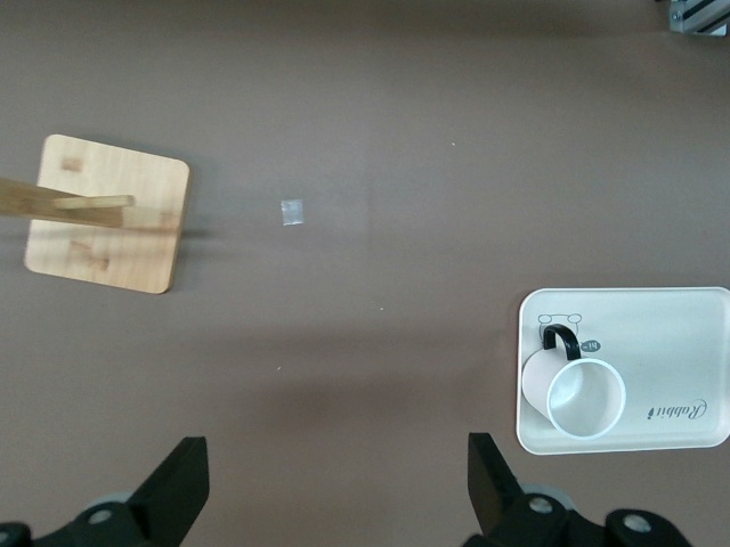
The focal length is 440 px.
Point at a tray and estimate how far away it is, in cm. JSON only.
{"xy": [663, 336], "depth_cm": 58.8}
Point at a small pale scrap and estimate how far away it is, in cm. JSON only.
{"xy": [292, 213], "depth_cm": 53.4}
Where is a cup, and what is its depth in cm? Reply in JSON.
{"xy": [578, 392], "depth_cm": 55.9}
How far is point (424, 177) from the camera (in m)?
0.55
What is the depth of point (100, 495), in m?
0.53
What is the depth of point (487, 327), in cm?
56.5
